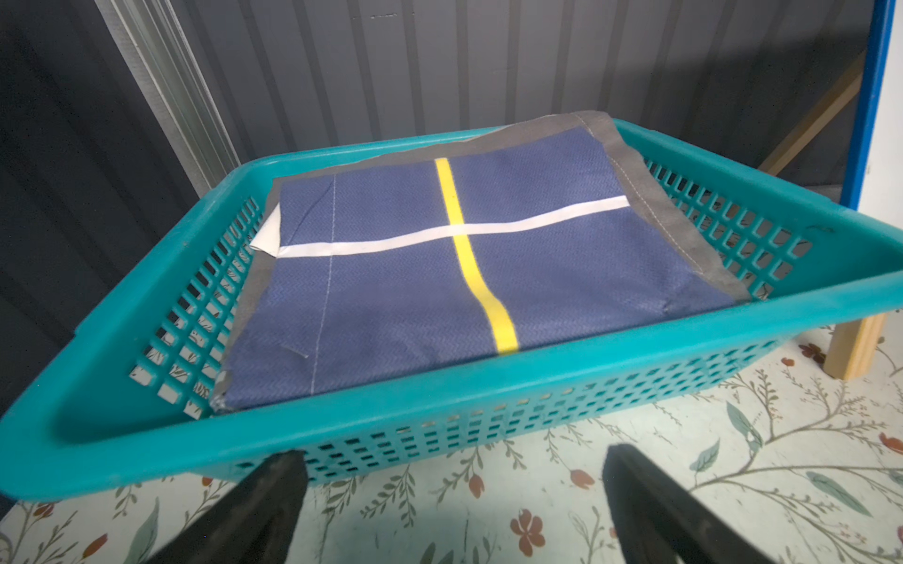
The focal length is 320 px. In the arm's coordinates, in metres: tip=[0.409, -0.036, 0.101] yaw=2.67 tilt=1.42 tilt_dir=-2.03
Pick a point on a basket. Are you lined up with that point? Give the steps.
Basket: at (488, 386)
Going straight down, the gripper lands at: (466, 557)
Offset right in the image ≈ 0.013 m
Offset up in the image ≈ 0.016 m
Image right, in the arm's axes = (cos(yaw), sin(yaw)) = (cos(2.67), sin(2.67)) = (-0.891, 0.454)
Image up, in the arm's axes = (-sin(yaw), cos(yaw)) = (-0.454, -0.891)
Move = offset right * image right + offset up * image up = 0.013 * (-0.891, 0.454) + 0.016 * (-0.454, -0.891) = (-0.019, -0.008) m
New position = tip + move = (0.409, -0.036) + (-0.019, -0.008) = (0.390, -0.044) m
Length of the move = sqrt((-0.019)^2 + (-0.008)^2) = 0.021 m
Lined up (within 0.02 m)? 0.021 >= 0.02, so no
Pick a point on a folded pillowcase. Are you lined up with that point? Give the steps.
Folded pillowcase: at (440, 254)
Going straight down, the gripper lands at: (466, 557)
Offset right in the image ≈ -0.005 m
Offset up in the image ≈ 0.102 m
Image right, in the arm's axes = (cos(yaw), sin(yaw)) = (cos(2.67), sin(2.67)) = (-0.891, 0.454)
Image up, in the arm's axes = (-sin(yaw), cos(yaw)) = (-0.454, -0.891)
Move = offset right * image right + offset up * image up = -0.005 * (-0.891, 0.454) + 0.102 * (-0.454, -0.891) = (-0.042, -0.093) m
New position = tip + move = (0.409, -0.036) + (-0.042, -0.093) = (0.367, -0.129) m
Length of the move = sqrt((-0.042)^2 + (-0.093)^2) = 0.102 m
Lined up (within 0.02 m)? 0.102 >= 0.02, so no
